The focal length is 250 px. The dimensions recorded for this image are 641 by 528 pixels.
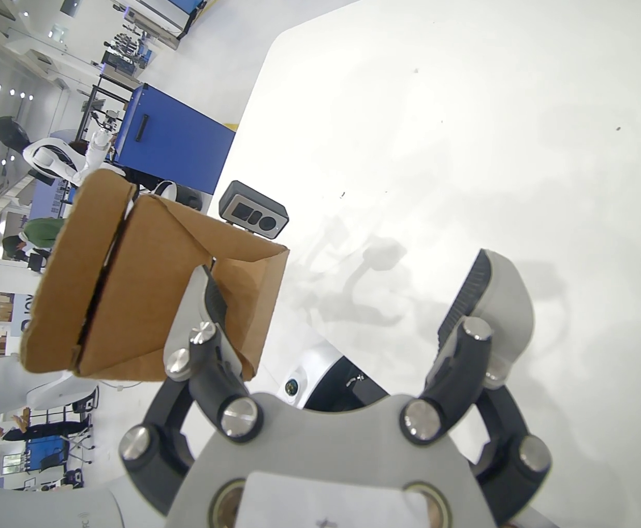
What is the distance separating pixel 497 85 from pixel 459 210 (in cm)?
15.6

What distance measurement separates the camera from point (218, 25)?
135.71 inches

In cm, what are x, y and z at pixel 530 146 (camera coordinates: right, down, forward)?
(21.6, -12.0, 23.4)

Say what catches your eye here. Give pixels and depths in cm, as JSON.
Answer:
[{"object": "carton", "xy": [144, 280], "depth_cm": 12.1}]

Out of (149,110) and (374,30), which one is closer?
(374,30)

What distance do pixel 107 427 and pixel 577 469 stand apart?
4.827 m

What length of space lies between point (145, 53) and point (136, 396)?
20.785 ft

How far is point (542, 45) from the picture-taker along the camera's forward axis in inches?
9.24

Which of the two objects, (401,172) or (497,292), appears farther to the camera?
(401,172)

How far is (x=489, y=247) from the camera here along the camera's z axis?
0.247 m

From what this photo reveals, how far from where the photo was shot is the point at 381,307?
1.036 feet

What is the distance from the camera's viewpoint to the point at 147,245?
0.121m

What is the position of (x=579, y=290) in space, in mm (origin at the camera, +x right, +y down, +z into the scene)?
(221, 23, 197)

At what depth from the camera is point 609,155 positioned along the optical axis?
19.2cm

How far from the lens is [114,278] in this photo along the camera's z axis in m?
0.113

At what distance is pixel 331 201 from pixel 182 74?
551.2 centimetres

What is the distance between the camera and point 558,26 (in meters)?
0.225

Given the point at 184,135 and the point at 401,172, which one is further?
the point at 184,135
